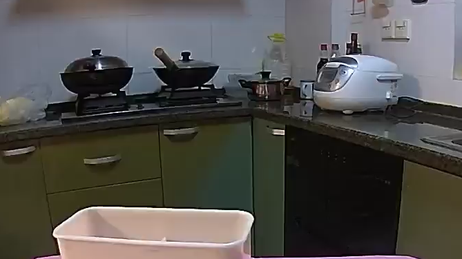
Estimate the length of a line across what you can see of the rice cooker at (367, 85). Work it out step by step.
True size ≈ 30.6 cm
Opposite edges: (316, 80), (397, 88)
Size in the image = sqrt((397 - 316)^2 + (88 - 80)^2) = 81 px
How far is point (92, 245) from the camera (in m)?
0.274
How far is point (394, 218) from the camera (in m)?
1.100
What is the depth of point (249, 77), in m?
2.147
